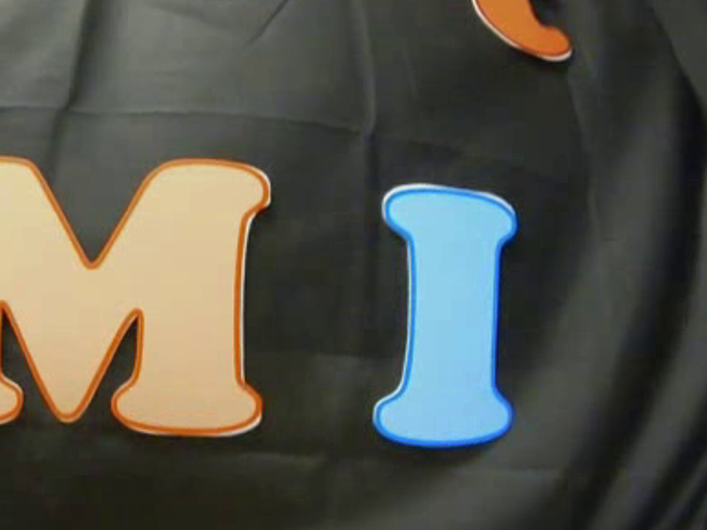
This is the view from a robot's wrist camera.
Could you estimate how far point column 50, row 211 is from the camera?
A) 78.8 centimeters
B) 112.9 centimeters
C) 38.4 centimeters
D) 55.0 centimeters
D
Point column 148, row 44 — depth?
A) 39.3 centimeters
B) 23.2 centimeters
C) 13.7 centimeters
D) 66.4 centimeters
D
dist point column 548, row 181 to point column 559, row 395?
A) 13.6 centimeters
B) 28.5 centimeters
B
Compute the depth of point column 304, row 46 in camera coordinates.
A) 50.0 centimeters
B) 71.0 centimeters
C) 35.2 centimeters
B
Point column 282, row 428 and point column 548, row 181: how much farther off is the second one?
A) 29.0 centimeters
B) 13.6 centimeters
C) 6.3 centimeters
B
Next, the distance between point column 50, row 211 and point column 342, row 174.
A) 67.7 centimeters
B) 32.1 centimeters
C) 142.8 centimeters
B
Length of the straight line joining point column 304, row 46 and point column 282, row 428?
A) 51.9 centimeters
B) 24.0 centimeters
A
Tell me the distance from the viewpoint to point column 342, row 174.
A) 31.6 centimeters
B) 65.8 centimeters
B
